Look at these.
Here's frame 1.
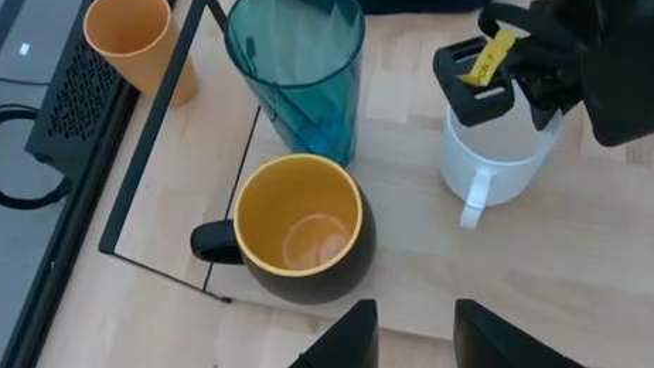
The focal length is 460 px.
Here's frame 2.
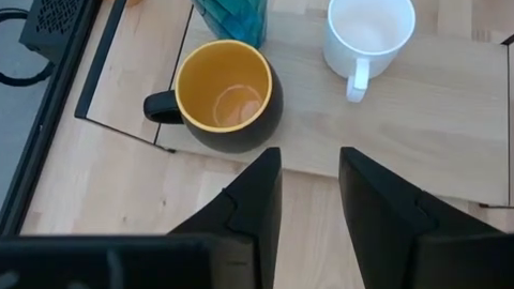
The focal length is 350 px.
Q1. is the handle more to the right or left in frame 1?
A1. left

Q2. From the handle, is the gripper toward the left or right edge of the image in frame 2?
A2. left

